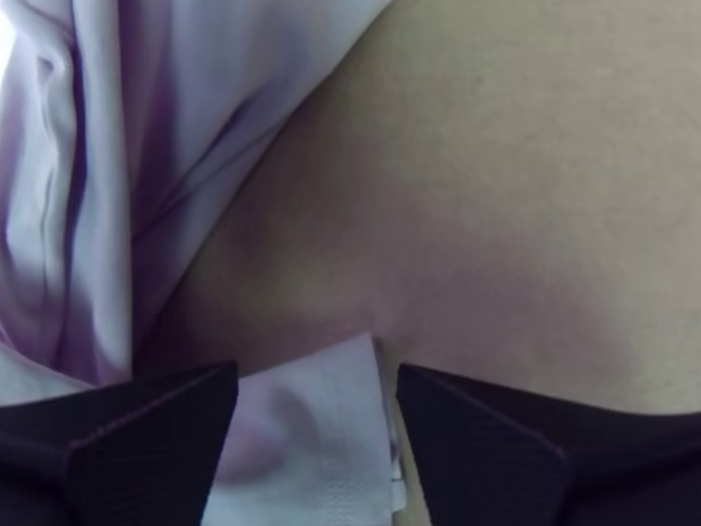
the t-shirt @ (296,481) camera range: 116 mm.
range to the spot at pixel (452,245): 139 mm.
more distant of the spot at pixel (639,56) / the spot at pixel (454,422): The spot at pixel (639,56).
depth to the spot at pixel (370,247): 150 mm.
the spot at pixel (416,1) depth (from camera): 184 mm.
